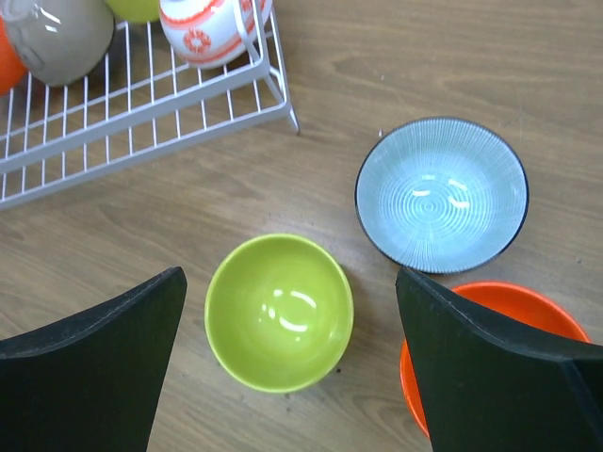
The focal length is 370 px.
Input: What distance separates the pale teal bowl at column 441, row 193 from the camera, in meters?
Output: 0.292m
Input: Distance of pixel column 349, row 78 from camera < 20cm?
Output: no
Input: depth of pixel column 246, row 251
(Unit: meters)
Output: 0.277m
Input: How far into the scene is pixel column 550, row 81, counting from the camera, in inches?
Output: 12.0in
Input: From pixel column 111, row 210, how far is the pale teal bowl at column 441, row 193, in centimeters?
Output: 33.3cm
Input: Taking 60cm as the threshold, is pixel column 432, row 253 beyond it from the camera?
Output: no
